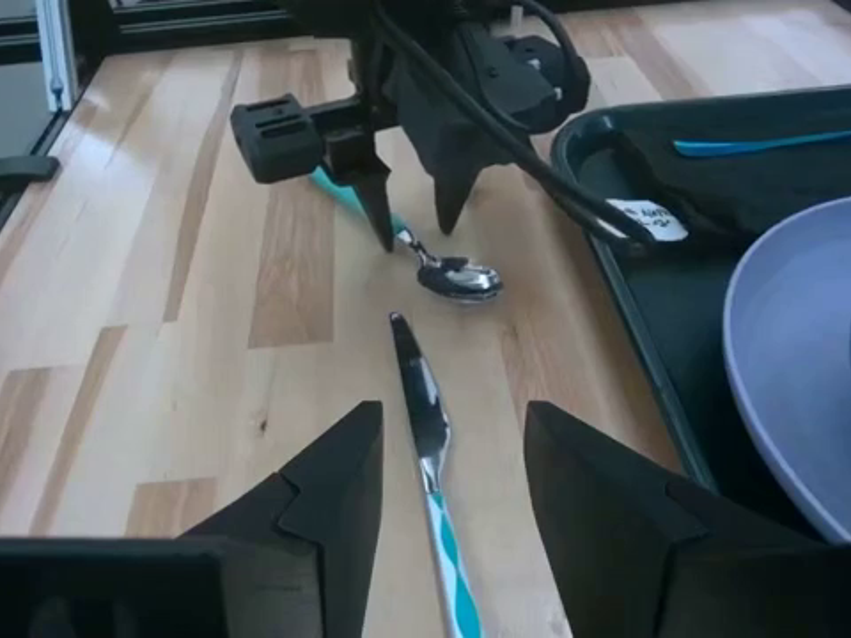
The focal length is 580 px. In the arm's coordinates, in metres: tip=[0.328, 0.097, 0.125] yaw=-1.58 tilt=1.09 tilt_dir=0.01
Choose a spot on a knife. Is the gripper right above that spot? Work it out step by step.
Knife: at (424, 442)
Where the gripper would land: (443, 623)
Gap right in the picture ≈ -0.005 m
Gap up in the picture ≈ 0.075 m
Picture right, in the arm's axes = (cos(yaw), sin(yaw)) = (cos(-1.58), sin(-1.58)) = (-0.009, -1.000)
Picture up, in the arm's axes = (-sin(yaw), cos(yaw)) = (1.000, -0.009)
Move = gap right × picture right + gap up × picture up = -0.005 × (-0.009, -1.000) + 0.075 × (1.000, -0.009) = (0.075, 0.004) m
Goal = tip + move = (0.328, 0.097) + (0.075, 0.004) = (0.403, 0.101) m
Distance to move = √(0.075² + 0.004²) = 0.075 m
Lined up (within 0.02 m)? 0.075 ≥ 0.02, so no
